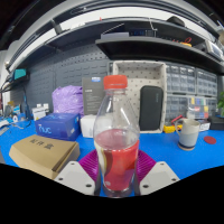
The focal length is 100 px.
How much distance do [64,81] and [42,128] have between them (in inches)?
21.06

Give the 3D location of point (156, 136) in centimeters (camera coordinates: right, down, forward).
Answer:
(20.9, 11.6, 42.3)

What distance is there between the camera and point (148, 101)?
421mm

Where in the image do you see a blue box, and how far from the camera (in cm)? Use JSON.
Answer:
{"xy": [57, 126], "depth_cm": 34.8}

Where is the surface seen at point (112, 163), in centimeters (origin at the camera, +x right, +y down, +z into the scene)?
(0.0, 5.6, 9.7)

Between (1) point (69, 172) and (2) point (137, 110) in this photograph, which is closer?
(1) point (69, 172)

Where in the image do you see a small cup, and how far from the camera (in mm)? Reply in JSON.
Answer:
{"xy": [189, 133], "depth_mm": 252}

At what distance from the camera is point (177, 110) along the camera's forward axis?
0.489 metres

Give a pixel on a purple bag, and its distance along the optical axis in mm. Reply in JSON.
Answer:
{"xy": [67, 99], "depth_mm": 508}

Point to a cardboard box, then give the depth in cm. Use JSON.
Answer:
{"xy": [43, 154], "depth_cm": 19.8}

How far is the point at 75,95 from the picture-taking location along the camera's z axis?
0.512 meters

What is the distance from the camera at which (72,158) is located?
247 millimetres

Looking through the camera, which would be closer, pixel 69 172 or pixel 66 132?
pixel 69 172

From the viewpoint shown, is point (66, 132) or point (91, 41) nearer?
point (66, 132)

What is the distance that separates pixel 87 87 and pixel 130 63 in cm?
24.2

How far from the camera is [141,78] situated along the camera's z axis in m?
0.472

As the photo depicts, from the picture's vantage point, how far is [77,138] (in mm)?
442

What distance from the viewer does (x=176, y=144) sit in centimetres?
32.8

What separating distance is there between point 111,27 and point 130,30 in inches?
5.35

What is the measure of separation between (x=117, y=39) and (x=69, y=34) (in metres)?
0.442

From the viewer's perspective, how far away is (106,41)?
1.143 feet
